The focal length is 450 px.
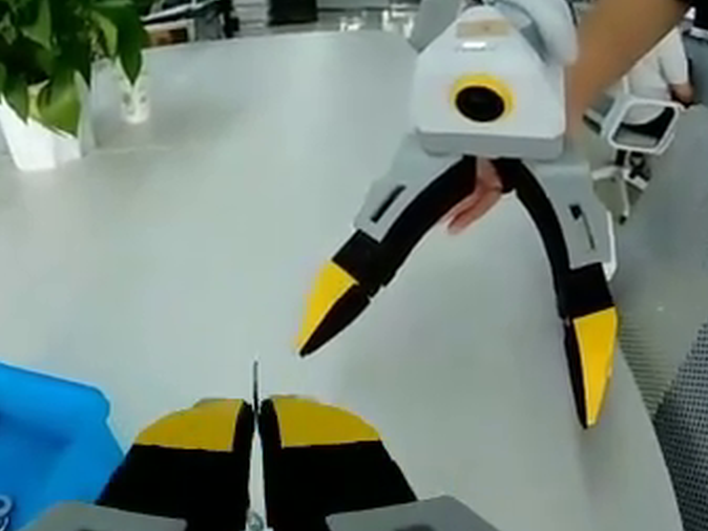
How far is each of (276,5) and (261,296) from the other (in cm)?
596.4

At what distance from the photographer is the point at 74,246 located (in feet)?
1.158

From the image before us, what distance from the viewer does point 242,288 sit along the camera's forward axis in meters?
0.319

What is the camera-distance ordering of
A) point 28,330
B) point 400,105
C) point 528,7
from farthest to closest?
point 400,105, point 28,330, point 528,7

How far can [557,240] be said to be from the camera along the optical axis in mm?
194

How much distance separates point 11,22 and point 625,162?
2296 mm

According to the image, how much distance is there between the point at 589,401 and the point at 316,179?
368 mm

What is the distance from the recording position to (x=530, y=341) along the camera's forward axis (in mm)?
277

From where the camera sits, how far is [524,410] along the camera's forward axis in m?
0.234

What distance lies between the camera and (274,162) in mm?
504

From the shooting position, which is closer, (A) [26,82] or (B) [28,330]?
(B) [28,330]

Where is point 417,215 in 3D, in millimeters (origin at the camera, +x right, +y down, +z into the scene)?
(34, -26, 232)

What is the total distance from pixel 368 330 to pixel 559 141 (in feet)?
0.537

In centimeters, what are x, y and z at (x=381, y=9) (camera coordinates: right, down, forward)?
(50.2, -331.4, 517.1)

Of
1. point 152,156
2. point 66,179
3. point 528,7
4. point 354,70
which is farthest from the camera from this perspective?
point 354,70

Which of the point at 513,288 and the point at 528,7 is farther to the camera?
the point at 513,288

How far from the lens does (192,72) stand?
983 mm

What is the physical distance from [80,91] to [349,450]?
0.531 metres

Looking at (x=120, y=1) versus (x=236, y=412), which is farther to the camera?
(x=120, y=1)

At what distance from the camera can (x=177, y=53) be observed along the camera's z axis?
51.27 inches

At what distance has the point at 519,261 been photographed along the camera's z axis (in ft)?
1.138

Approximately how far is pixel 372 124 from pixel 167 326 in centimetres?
43.2

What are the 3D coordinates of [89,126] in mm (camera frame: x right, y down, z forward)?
(-381, -197, 540)
